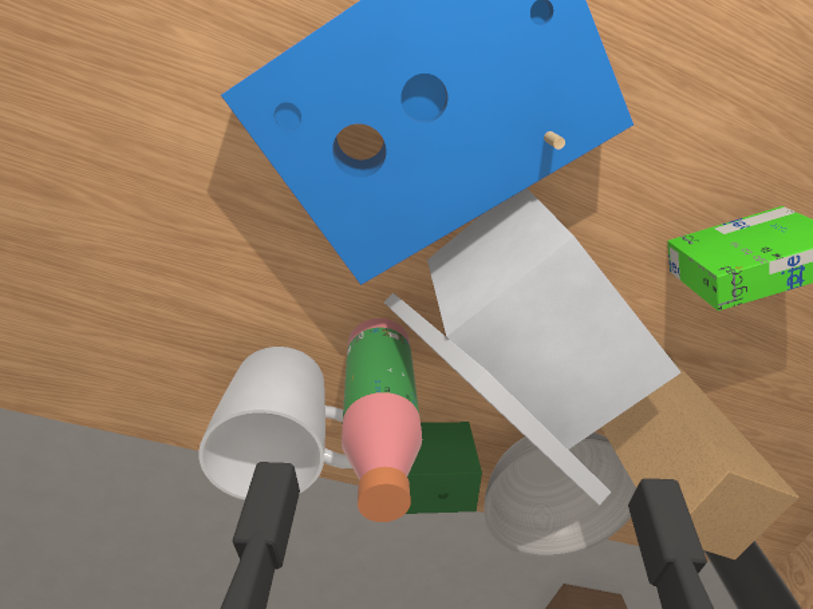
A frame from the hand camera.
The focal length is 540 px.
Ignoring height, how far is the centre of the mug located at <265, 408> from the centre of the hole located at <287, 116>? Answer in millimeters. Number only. 231
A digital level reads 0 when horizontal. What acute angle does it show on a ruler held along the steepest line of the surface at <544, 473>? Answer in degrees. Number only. 0
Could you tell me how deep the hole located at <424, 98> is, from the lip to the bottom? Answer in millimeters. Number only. 10
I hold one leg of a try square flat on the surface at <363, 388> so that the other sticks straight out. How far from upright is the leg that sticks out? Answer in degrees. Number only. 90
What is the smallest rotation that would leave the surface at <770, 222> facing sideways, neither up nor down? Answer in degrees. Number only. 0
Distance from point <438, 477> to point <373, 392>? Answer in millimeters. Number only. 130
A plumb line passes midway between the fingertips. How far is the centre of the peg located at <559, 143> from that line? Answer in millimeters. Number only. 100
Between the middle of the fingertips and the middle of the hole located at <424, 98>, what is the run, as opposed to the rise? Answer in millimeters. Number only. 62
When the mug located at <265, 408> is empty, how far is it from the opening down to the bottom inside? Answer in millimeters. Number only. 87
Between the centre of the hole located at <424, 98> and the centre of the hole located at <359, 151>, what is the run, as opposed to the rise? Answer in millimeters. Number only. 51
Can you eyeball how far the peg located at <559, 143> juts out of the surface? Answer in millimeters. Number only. 19
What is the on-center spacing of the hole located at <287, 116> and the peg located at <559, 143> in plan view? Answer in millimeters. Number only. 162
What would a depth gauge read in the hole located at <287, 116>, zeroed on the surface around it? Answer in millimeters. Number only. 3
